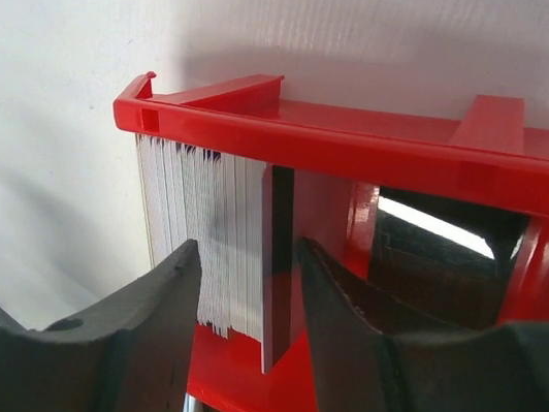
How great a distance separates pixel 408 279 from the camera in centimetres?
17.3

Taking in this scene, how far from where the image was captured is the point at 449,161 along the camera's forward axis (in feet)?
0.247

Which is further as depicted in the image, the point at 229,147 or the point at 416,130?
the point at 416,130

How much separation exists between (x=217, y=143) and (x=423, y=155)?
49mm

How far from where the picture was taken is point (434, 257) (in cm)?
16.3

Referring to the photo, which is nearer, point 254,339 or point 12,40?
point 254,339

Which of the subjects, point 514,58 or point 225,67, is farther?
point 225,67

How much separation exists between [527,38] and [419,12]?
3.5 centimetres

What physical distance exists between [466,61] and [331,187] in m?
0.063

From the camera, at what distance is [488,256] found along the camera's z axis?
152 mm

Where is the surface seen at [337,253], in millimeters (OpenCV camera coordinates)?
(28, 21, 179)

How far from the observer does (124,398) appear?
6.5 centimetres

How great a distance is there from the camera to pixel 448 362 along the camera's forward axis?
0.151 feet

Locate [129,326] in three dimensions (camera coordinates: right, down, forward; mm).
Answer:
(-26, 22, 71)

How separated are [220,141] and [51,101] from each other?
227mm

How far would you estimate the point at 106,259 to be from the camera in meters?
0.308

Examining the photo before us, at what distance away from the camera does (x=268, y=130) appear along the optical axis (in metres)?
0.092
